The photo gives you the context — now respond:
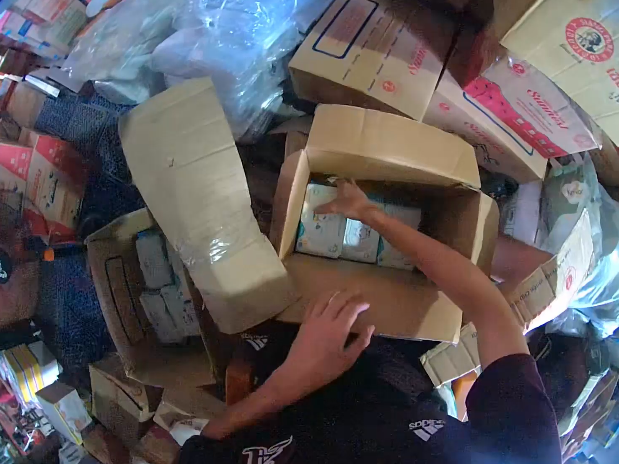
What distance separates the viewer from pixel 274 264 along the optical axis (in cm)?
37.4

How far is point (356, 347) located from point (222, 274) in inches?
8.04

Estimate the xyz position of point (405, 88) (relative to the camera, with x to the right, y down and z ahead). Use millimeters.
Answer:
(227, -347, 517)

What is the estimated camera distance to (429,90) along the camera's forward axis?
20.22 inches

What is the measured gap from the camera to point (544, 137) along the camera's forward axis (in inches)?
16.48

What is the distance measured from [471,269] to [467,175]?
0.184 metres

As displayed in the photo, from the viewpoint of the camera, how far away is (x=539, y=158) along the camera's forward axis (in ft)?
1.634

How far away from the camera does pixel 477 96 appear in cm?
47.7

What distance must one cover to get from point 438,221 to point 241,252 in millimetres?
423

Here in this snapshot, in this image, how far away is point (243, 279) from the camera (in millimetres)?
344

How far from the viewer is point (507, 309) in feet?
0.885

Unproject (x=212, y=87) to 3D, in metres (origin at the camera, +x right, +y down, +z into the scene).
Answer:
(-0.139, -0.205, 0.305)

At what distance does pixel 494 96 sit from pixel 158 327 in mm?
1052

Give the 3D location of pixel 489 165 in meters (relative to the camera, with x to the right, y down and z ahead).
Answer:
(0.557, -0.211, 0.638)

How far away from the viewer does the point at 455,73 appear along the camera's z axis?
499mm

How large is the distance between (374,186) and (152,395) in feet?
3.099

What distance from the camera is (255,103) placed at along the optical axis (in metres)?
0.648
